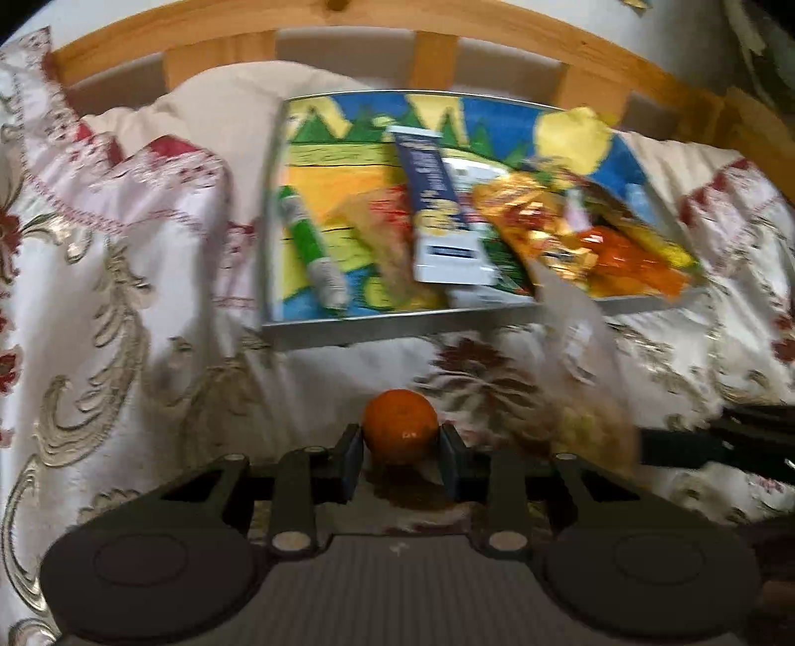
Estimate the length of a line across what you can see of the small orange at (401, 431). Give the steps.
True size ≈ 3.2 cm
Opposite edges: (393, 389), (408, 465)
Apparent size = sqrt((408 - 393)^2 + (465 - 389)^2) = 77 px
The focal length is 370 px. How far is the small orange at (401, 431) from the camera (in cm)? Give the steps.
Distance from the camera = focal length * true size / apparent size = 370 * 3.2 / 77 = 15.4 cm
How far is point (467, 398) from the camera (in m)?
0.20
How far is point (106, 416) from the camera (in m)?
0.11
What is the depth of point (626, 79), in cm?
32.2
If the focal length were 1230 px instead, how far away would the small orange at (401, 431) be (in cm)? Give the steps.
Distance from the camera = focal length * true size / apparent size = 1230 * 3.2 / 77 = 51.1 cm
